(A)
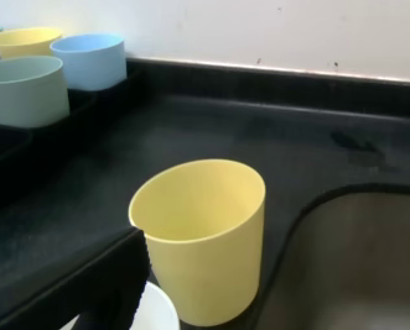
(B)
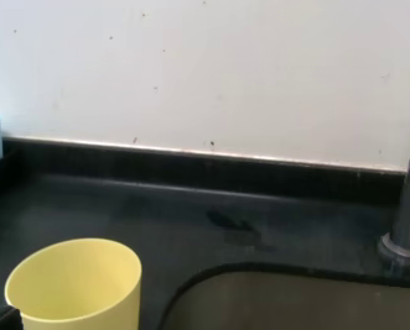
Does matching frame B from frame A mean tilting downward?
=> no
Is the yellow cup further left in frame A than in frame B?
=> no
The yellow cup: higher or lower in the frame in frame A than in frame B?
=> higher
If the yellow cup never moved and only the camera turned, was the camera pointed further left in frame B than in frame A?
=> no
